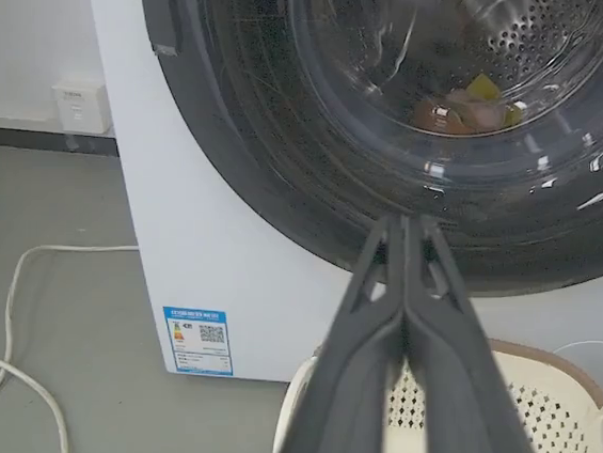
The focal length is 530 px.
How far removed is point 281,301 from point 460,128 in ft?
0.87

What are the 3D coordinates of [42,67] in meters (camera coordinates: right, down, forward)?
(-0.501, -0.312, 1.120)

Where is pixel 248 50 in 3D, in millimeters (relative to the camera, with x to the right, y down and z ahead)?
(-40, -134, 408)

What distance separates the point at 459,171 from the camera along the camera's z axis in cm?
46.8

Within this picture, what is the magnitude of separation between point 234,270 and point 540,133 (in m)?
0.34

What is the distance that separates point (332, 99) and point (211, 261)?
0.21 metres

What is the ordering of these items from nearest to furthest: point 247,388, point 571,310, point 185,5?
point 185,5 → point 571,310 → point 247,388

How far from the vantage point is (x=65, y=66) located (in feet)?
3.64

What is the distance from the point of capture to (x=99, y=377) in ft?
2.38

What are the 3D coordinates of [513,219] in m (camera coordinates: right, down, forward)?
(0.184, -0.004, 0.431)

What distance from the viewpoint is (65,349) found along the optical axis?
765 millimetres

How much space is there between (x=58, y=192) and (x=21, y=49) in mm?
290

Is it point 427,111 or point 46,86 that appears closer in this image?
point 427,111

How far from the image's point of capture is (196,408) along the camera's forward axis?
0.67m

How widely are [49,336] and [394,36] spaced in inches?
24.61

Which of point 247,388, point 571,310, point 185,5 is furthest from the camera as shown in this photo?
point 247,388

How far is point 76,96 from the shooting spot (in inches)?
43.66

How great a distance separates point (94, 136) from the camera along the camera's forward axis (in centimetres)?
117.7

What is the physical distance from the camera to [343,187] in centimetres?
45.2

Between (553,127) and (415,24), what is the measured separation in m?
0.15

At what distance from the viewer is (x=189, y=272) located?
0.58 m

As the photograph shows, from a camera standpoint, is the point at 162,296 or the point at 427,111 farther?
the point at 162,296

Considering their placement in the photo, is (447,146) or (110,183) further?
(110,183)
